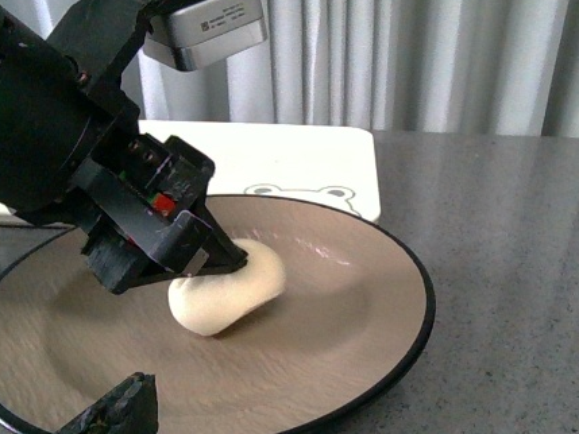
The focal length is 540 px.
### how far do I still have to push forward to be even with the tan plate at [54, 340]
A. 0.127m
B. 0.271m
A

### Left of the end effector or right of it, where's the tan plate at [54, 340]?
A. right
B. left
B

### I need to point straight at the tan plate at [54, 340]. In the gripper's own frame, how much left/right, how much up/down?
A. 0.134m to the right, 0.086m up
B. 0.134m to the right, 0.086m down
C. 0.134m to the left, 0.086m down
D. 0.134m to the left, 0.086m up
C

